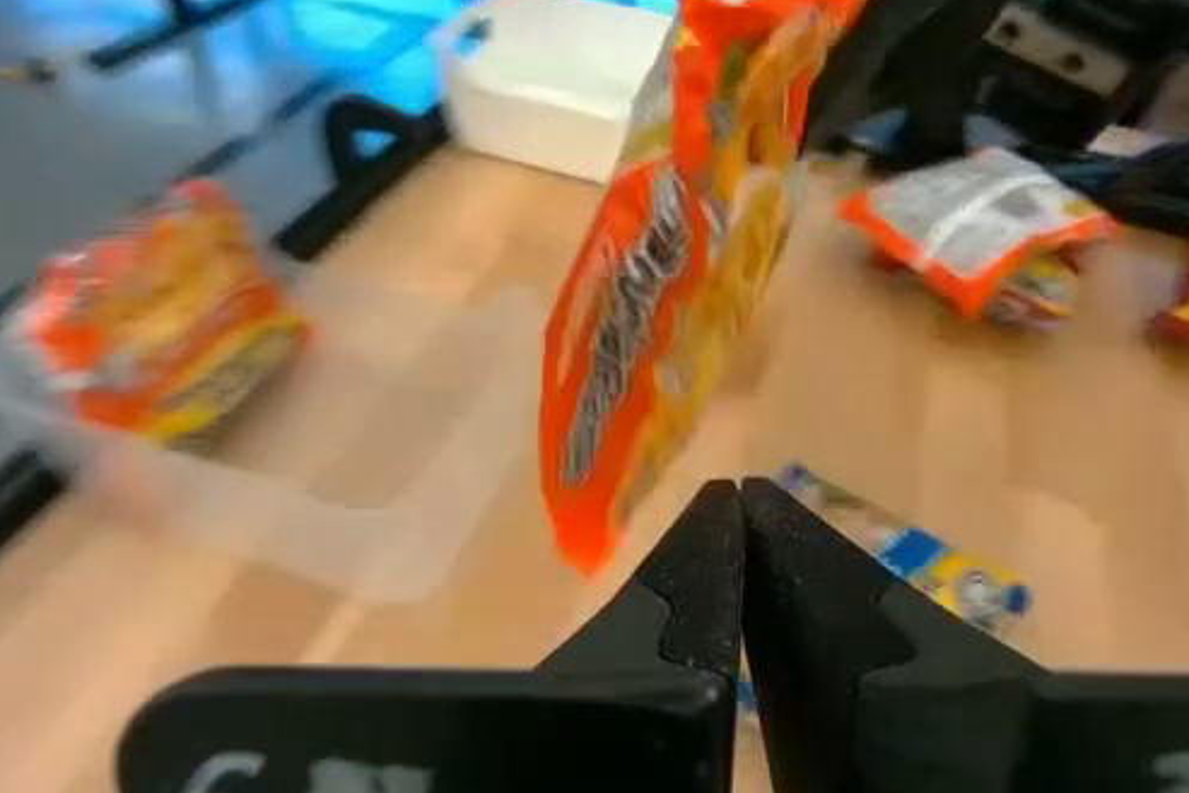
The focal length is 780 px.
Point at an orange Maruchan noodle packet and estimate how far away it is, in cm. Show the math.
Pixel: (157, 326)
Edges: (52, 388), (264, 268)
Size in the image = sqrt((264 - 52)^2 + (388 - 268)^2) = 244 px
Actual size ≈ 10.4 cm
Distance from the camera = focal length * actual size / size in the image = 780 * 10.4 / 244 = 33.2 cm
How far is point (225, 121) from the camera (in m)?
2.228
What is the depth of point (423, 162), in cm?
58.4
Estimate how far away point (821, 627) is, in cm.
6.6
